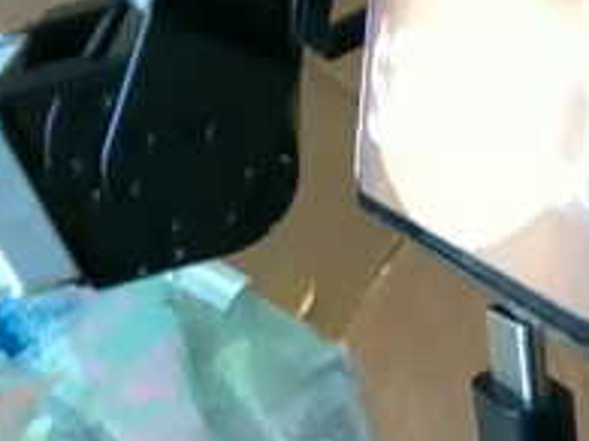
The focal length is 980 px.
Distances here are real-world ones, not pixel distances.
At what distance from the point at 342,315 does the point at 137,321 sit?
0.19m

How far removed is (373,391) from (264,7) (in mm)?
605

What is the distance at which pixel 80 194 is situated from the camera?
0.820 feet

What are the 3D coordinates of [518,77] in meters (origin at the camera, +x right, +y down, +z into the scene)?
(0.016, -0.010, 0.070)

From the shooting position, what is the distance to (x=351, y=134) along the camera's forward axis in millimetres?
900

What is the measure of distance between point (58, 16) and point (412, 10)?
0.19m

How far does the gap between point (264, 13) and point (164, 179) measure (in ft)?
0.15

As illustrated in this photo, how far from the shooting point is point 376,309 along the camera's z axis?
0.91 metres

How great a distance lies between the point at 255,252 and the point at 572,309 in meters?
0.89

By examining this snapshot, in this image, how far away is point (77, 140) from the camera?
0.24 m

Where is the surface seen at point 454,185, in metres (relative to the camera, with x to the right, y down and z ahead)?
(0.014, -0.003, 0.084)

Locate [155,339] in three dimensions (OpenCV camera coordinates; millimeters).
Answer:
(-124, 114, 971)

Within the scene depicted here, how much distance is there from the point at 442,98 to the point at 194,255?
0.17 m

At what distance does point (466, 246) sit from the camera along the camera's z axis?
0.260 feet

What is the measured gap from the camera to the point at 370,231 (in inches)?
36.68

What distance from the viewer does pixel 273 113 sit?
0.24 m

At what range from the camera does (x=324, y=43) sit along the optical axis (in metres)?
0.20

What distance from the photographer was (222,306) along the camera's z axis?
0.96 m
